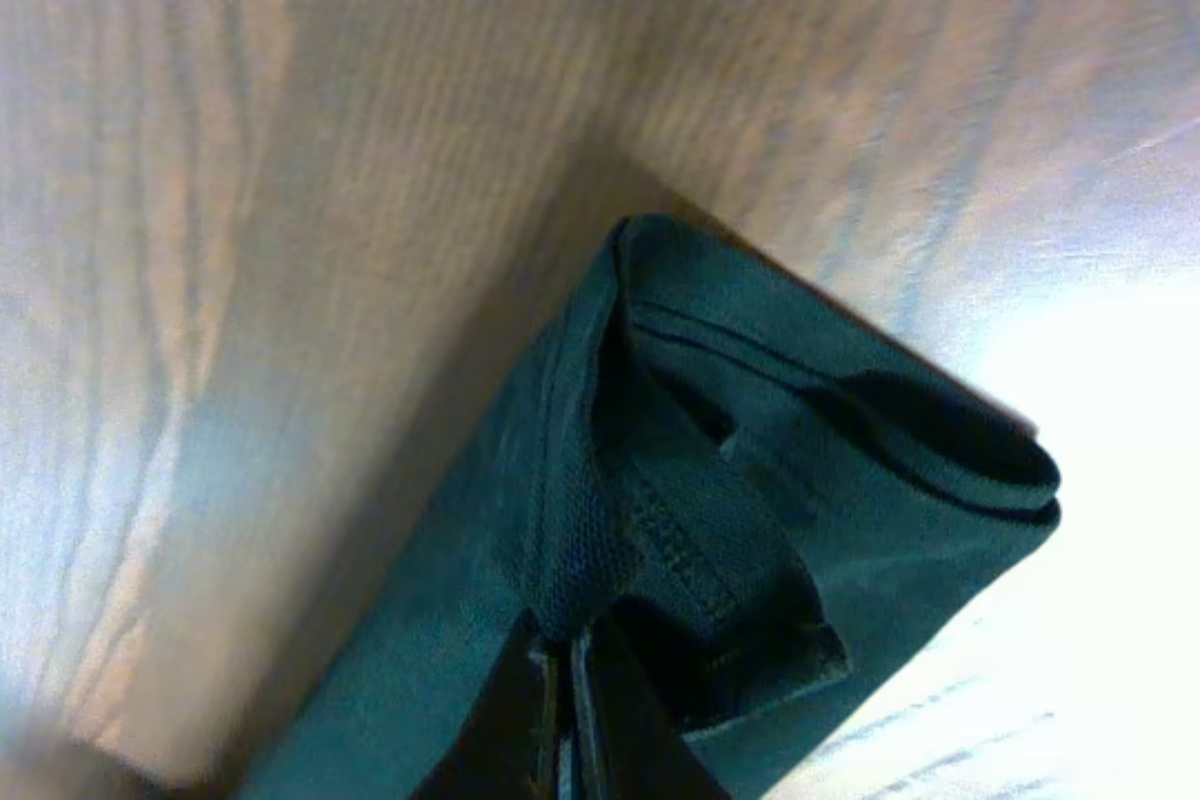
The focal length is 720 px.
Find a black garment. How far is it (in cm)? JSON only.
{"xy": [827, 492], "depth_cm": 17.1}
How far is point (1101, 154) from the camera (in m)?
0.134
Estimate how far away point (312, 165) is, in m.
0.207
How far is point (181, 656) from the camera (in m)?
0.347
